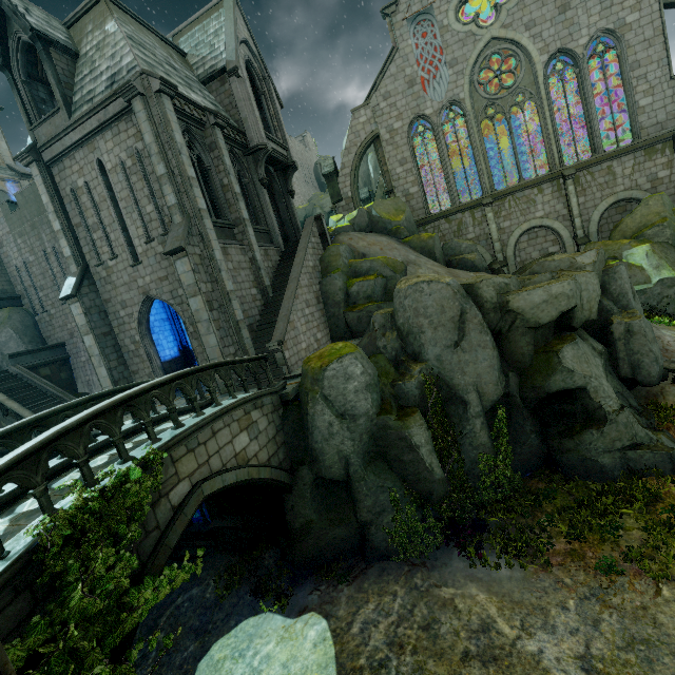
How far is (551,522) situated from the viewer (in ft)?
34.3

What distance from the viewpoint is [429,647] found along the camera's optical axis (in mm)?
8039

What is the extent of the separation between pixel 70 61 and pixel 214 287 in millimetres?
12439

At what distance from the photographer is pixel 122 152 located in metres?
14.2

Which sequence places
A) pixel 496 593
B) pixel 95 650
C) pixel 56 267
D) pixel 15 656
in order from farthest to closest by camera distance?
pixel 56 267 → pixel 496 593 → pixel 95 650 → pixel 15 656

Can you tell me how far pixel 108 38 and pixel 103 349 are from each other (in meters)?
13.6

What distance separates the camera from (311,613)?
391 inches

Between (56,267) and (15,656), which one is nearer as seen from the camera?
(15,656)

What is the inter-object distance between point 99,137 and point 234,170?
6022 mm

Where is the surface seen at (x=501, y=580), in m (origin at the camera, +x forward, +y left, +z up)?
(9.28, -4.51, -6.69)

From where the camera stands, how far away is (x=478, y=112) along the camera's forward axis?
23.1 meters

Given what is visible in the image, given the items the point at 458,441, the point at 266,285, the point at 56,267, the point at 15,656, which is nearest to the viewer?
the point at 15,656

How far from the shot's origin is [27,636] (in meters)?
4.32

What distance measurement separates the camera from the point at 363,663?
8.02 metres

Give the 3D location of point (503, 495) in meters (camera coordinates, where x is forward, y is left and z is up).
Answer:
(11.88, -5.85, -5.55)

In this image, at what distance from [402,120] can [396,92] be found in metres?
1.96

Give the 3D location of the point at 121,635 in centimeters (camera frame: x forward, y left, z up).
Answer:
(523, 334, -462)

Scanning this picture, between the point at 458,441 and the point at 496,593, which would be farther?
the point at 458,441

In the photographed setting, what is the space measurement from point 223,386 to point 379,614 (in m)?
9.33

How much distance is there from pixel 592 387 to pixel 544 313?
2801 mm

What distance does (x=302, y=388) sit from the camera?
1109 centimetres

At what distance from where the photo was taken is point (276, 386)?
11.1m

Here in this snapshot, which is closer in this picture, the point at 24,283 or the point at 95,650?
the point at 95,650
